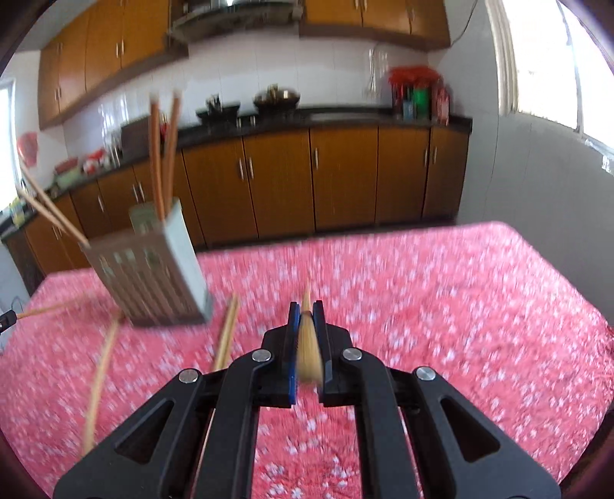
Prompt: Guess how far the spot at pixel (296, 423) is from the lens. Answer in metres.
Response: 0.163

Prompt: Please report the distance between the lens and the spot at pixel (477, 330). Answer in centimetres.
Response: 21.8

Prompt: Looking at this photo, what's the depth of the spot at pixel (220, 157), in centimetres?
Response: 120.9

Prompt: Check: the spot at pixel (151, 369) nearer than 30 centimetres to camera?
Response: Yes

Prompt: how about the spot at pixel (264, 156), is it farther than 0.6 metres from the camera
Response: Yes

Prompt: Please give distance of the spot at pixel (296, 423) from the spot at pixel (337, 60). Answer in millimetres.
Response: 2030

